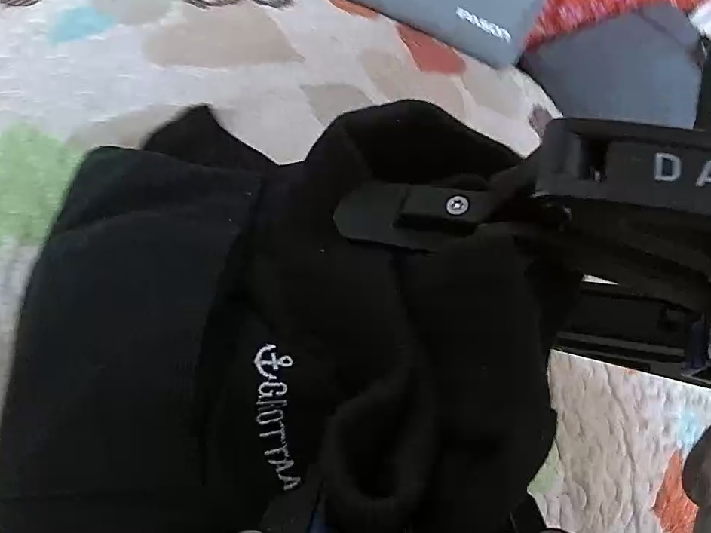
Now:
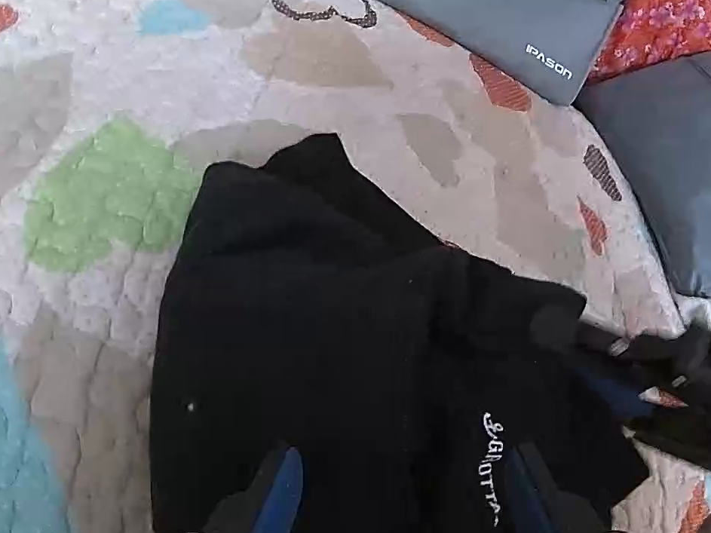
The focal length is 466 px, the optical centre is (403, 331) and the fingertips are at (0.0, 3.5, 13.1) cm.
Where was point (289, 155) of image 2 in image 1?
[168, 132]
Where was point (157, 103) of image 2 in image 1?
[56, 105]
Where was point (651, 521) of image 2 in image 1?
[618, 496]
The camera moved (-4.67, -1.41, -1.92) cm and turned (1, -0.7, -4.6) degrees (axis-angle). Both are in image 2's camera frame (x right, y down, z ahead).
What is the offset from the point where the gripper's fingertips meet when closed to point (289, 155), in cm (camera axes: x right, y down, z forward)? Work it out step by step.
Match in image 1: (168, 132)
Lens distortion: too large to triangulate
Estimated depth ≈ 19.9 cm
Right of the camera ≈ -5.3 cm
Down from the camera ≈ -8.1 cm
Offset = (right, down, depth) - fingertips = (-5.3, -8.1, 19.9) - (0.0, 3.5, 13.1) = (-5.3, -11.6, 6.8) cm
If I closed now, would that point be between the fingertips? no
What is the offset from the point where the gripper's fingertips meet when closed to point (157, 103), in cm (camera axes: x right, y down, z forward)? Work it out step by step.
Match in image 1: (56, 105)
Lens distortion: too large to triangulate
Estimated depth ≈ 20.6 cm
Right of the camera ≈ -13.5 cm
Down from the camera ≈ -12.4 cm
Offset = (right, down, depth) - fingertips = (-13.5, -12.4, 20.6) - (0.0, 3.5, 13.1) = (-13.5, -15.9, 7.5) cm
If I closed now, would that point be between the fingertips? no
